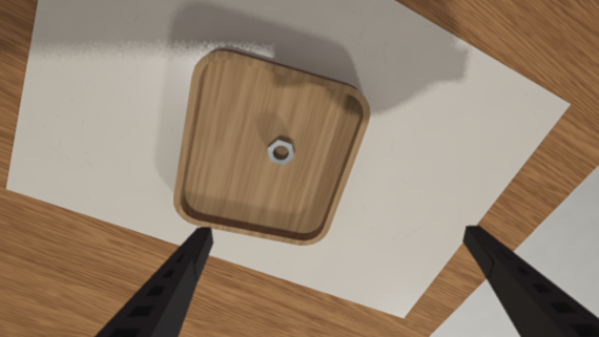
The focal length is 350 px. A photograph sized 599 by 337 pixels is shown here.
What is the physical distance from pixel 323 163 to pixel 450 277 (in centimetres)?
19.2

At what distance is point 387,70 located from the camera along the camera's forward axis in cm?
26.7

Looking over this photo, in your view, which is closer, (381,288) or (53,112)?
(53,112)

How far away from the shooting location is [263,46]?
0.257m

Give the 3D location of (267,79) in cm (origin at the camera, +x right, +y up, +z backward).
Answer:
(-2.4, 6.7, -26.3)

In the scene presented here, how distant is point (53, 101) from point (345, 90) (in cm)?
21.8

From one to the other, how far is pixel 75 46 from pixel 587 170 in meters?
0.437

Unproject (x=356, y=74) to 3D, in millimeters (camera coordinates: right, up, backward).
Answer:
(44, 73, -267)

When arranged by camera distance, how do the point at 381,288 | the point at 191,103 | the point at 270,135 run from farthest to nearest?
the point at 381,288, the point at 270,135, the point at 191,103

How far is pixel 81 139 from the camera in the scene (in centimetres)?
28.0

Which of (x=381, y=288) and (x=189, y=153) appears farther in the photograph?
(x=381, y=288)

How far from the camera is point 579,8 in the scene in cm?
25.4

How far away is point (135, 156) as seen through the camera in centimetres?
28.8

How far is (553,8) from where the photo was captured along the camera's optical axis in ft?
0.831

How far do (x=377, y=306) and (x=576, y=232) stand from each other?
1099 millimetres

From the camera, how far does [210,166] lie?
0.291 m

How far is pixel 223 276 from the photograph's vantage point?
343mm
